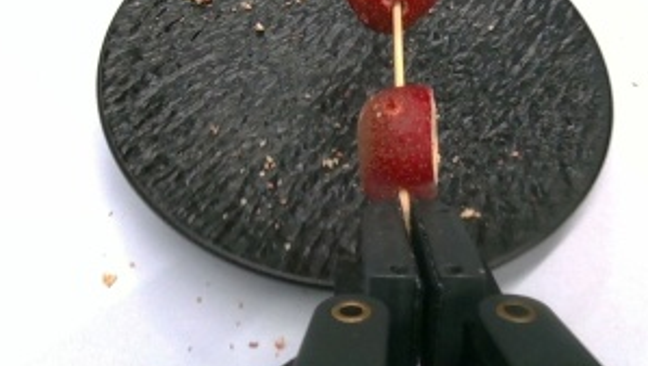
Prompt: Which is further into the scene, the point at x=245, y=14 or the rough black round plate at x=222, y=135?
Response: the point at x=245, y=14

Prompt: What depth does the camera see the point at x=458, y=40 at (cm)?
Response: 21.9 cm

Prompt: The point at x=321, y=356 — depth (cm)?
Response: 6.0 cm

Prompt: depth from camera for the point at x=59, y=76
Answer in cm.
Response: 21.8 cm

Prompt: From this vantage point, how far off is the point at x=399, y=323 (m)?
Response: 0.076 m

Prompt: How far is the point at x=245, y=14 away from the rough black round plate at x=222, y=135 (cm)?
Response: 6.9 cm

